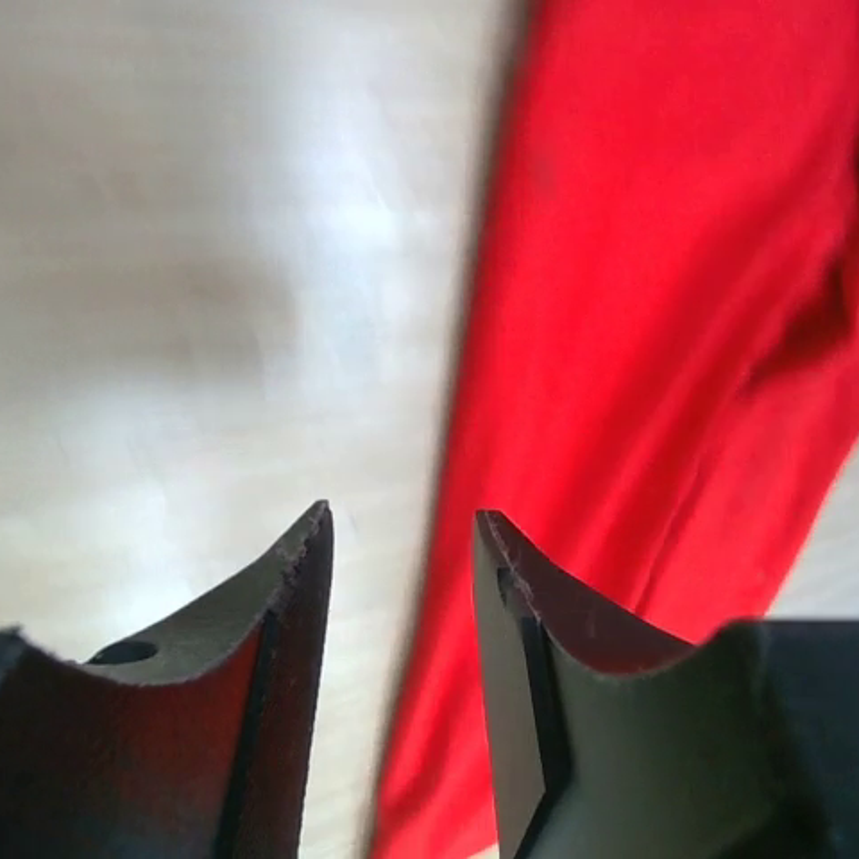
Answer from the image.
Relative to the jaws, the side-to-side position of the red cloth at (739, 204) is 10.1 centimetres to the right.
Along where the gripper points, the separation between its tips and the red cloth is 10.6 centimetres.
